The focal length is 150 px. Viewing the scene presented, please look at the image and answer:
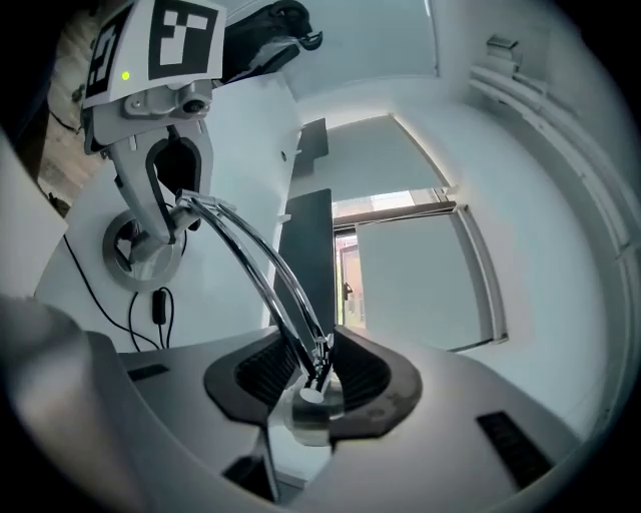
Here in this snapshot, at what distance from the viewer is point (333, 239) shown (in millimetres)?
573

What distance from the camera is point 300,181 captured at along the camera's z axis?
3.665 ft

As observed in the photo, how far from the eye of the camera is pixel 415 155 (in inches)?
35.23

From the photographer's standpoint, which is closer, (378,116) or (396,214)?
(396,214)

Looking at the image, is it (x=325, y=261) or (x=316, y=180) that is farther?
(x=316, y=180)

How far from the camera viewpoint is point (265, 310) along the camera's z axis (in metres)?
0.535

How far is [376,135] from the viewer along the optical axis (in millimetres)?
1123

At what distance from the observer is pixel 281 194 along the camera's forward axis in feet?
2.520

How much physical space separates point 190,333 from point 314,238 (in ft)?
1.640

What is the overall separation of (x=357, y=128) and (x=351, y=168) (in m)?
0.714

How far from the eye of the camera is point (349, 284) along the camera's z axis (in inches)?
42.87

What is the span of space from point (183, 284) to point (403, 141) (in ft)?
5.192

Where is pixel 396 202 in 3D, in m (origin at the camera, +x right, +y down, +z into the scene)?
(0.479, -0.314, 0.861)

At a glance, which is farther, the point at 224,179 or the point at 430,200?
the point at 430,200

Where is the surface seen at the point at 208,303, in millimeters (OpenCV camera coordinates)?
(-278, 126, 323)

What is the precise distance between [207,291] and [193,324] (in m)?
0.088

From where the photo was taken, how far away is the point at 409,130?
1.033 metres

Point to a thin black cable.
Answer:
(161, 306)
